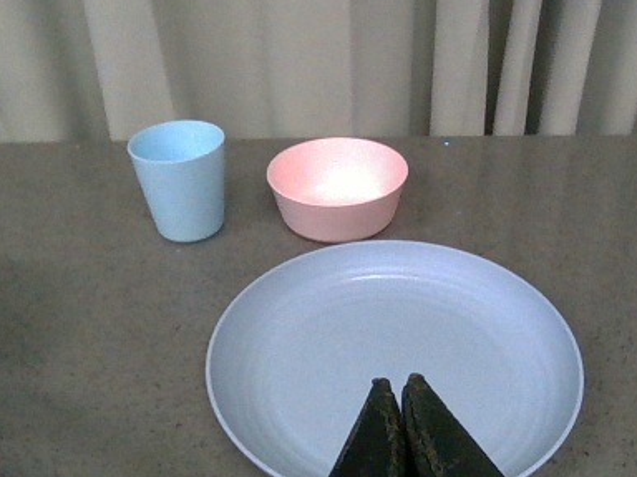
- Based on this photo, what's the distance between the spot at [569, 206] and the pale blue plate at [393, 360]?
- 26.3 cm
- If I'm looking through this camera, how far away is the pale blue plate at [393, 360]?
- 41.4 cm
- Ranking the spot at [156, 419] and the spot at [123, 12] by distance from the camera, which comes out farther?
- the spot at [123, 12]
